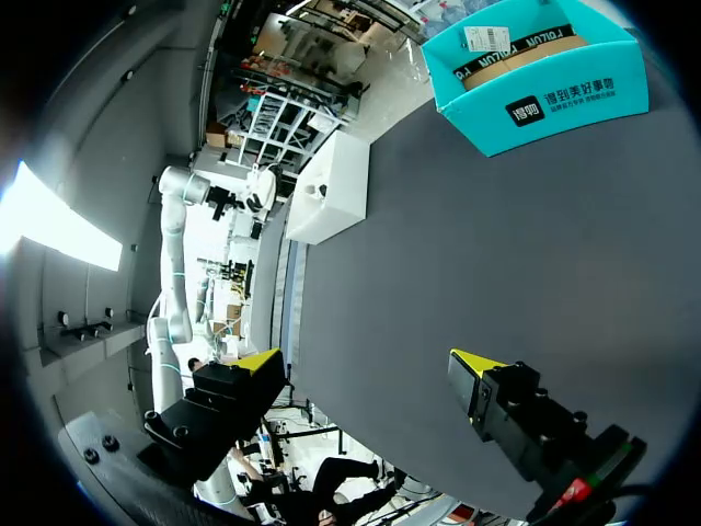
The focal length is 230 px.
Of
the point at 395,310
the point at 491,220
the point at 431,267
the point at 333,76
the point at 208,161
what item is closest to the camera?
the point at 491,220

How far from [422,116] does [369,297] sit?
1.780ft

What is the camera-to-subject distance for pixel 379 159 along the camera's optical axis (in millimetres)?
687

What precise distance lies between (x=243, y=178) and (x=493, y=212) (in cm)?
513.3

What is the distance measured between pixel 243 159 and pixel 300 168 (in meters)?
1.433

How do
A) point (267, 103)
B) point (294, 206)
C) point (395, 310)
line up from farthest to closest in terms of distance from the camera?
point (267, 103) > point (294, 206) > point (395, 310)

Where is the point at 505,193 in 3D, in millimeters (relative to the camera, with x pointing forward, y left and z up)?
(337, -244, 134)

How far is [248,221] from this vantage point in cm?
392.4

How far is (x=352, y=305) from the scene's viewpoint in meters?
0.682

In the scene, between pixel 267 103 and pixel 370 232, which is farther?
pixel 267 103

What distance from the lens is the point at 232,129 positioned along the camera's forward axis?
2881mm

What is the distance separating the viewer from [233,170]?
160.58 inches

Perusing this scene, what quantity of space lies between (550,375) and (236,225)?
4.605 metres

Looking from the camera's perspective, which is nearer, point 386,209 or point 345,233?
point 386,209

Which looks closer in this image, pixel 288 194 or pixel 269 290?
pixel 269 290

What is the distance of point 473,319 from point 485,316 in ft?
0.080

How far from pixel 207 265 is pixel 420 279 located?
1.657m

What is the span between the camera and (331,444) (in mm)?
2051

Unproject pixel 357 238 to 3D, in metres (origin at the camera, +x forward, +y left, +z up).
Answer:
(0.714, 0.029, 0.097)

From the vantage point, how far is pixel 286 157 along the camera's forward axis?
13.546 feet

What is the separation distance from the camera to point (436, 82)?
0.989 ft

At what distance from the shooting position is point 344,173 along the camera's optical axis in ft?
2.165

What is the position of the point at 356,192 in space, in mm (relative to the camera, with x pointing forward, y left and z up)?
(680, 32, 237)
